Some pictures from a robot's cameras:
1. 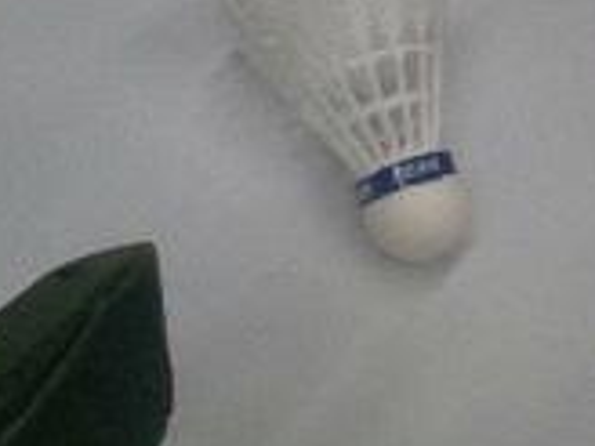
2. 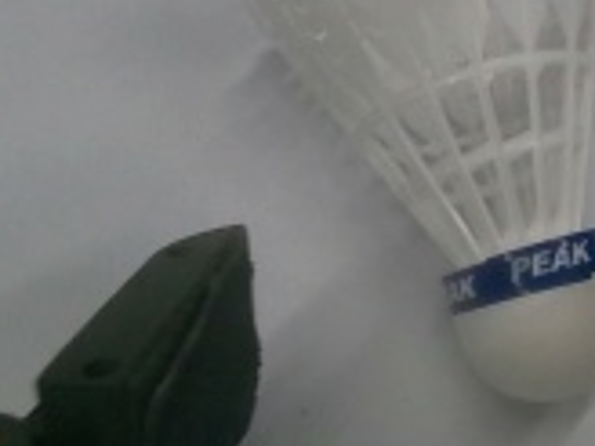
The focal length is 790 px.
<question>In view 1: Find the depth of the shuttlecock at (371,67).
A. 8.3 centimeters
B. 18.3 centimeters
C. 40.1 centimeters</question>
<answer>B.</answer>
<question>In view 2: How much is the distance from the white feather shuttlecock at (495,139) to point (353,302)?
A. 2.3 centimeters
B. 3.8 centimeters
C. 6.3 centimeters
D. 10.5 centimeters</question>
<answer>B.</answer>
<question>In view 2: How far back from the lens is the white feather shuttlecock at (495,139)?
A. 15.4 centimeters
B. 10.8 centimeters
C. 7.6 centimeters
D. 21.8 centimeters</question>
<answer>B.</answer>
